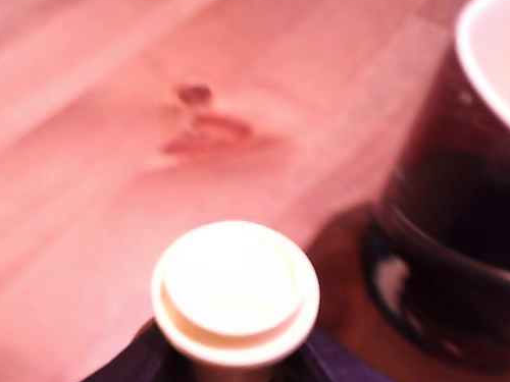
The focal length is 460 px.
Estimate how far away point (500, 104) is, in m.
0.083
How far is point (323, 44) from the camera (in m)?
0.220
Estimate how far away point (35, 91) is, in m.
0.179
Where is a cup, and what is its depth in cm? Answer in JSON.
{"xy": [237, 291], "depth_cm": 9.0}
